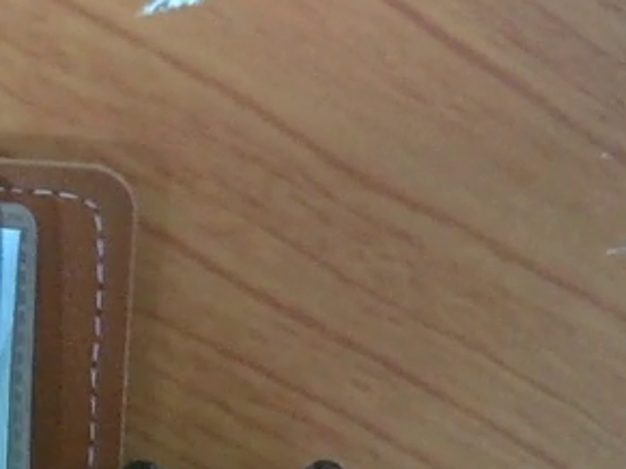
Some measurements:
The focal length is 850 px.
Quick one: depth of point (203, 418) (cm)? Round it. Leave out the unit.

10

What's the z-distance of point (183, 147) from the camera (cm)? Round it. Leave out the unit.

9

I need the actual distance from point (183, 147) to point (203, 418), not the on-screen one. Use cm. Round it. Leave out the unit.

3

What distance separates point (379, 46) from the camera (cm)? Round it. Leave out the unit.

10

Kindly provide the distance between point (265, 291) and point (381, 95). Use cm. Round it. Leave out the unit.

3

